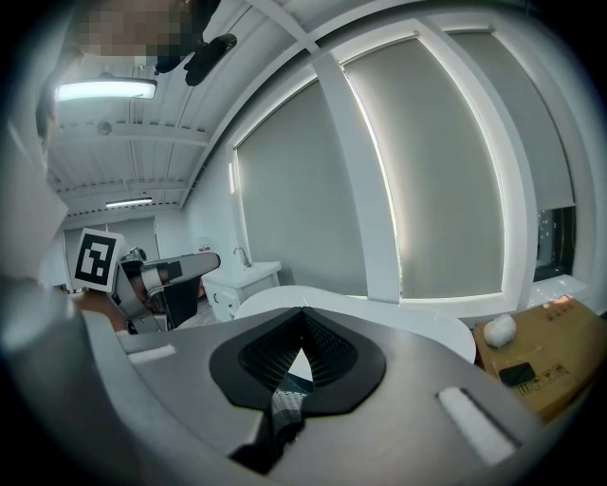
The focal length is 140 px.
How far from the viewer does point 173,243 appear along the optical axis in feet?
11.636

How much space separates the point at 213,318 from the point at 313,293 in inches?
71.68

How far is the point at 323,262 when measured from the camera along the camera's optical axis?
123.0 centimetres

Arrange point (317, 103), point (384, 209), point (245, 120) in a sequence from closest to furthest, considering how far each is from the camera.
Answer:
point (384, 209) → point (317, 103) → point (245, 120)

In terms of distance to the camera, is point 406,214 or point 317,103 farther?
point 317,103

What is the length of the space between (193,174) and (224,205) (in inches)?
57.54

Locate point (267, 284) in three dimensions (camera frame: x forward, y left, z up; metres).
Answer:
(1.261, 0.329, -0.426)

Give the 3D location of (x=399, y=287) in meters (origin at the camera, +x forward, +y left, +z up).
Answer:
(0.788, -0.607, -0.314)

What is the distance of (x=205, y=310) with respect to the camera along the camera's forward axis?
2065 mm

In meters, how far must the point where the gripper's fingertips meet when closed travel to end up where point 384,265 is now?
0.875

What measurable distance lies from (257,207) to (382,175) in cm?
136.9

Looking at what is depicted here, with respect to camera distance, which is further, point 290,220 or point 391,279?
point 290,220

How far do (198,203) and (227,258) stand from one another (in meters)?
1.679

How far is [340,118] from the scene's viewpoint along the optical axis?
816mm

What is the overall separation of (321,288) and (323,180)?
37.04 inches

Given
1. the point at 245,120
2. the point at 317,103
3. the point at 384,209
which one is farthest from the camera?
the point at 245,120

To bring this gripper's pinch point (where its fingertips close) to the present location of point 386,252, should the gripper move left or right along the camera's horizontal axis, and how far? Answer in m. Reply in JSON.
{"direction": "right", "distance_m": 0.505}

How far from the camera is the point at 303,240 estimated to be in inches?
52.04

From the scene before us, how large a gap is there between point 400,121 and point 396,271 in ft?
3.259

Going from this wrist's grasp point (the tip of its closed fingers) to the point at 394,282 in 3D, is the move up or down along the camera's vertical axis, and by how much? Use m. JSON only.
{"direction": "down", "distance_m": 0.224}

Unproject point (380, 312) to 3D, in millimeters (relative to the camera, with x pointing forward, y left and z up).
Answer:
(781, -483, -472)

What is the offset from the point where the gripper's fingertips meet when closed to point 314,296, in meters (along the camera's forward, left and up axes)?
(0.949, -0.088, -0.399)

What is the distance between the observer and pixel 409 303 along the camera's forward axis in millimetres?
818

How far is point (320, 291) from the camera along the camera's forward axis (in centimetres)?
107.3

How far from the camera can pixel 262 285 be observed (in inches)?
47.43

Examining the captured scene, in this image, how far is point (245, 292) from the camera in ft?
3.458
